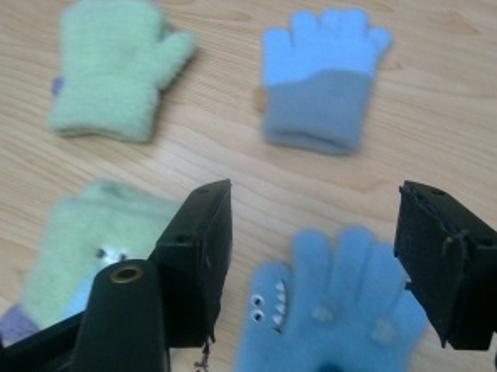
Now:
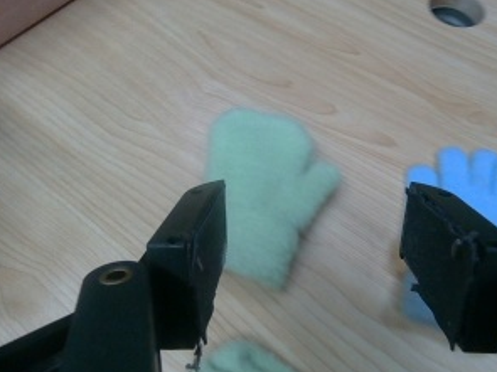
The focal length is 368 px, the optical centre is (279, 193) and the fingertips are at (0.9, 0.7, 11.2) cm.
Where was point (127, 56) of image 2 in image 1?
out of view
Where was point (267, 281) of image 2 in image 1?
[128, 128]
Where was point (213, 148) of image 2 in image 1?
[64, 32]
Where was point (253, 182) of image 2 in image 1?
[107, 52]
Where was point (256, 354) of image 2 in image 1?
[122, 188]
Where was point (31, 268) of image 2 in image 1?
out of view
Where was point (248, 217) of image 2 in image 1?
[104, 81]
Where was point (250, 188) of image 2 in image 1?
[105, 57]
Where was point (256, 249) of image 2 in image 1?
[115, 104]
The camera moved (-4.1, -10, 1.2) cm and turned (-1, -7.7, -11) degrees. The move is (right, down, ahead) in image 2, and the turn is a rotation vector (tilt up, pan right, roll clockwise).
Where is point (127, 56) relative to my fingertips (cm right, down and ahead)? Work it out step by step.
In image 1: out of view, so can't triangulate
Depth ≈ 29.9 cm
Right of the camera ≈ -12.5 cm
Down from the camera ≈ -11.2 cm
Offset = (right, down, depth) − fingertips = (-12.5, -11.2, 29.9) − (0.9, 0.7, 11.2) = (-13.4, -11.9, 18.7) cm
Is that point where the fingertips would close? no
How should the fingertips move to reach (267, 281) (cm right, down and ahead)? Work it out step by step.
In image 1: (128, 128)
Lens distortion: small
Corrected for the turn = (128, 128) rotated by (1, 7.7, 11) degrees = (197, 102)
Shift in y = 102 − 281 = -179 px
Pixels from centre = 102 − 193 = -91 px
Depth = (focal length × move down − pixels from centre × move ahead) ÷ shift = (368 × (-10) − (-91) × 1.2) ÷ (-179) = (-3680 − (-109.2)) ÷ (-179) = -3570.8 ÷ (-179) = 19.9 cm
Right of the camera = (x − centre x) × depth ÷ focal length = (267 − 279) × 19.9 ÷ 368 = -0.6 cm
Down from the camera = (y − centre y) × depth ÷ focal length = (281 − 193) × 19.9 ÷ 368 = 4.8 cm
Offset = (right, down, depth) − fingertips = (-0.6, 4.8, 19.9) − (0.9, 0.7, 11.2) = (-1.5, 4.1, 8.7) cm
Is that point where the fingertips would close? no
